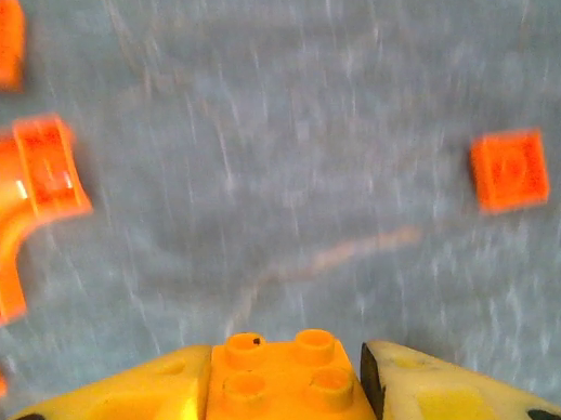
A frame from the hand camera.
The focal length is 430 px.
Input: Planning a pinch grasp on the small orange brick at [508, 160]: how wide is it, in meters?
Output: ~0.034 m.
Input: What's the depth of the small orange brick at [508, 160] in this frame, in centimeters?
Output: ~20.0 cm.
